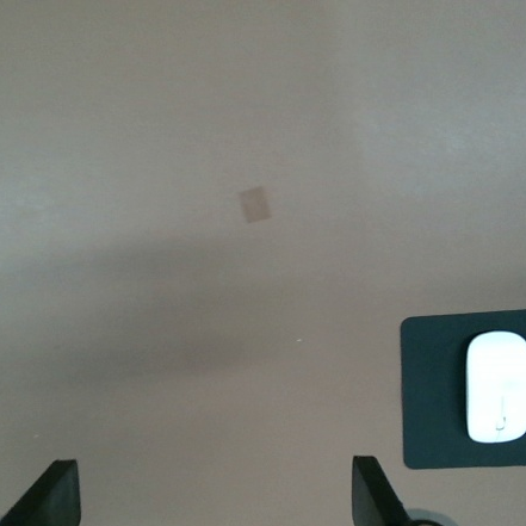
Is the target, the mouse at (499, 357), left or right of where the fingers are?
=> Right for the mouse at (499, 357).
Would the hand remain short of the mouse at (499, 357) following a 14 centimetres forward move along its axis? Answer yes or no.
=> yes
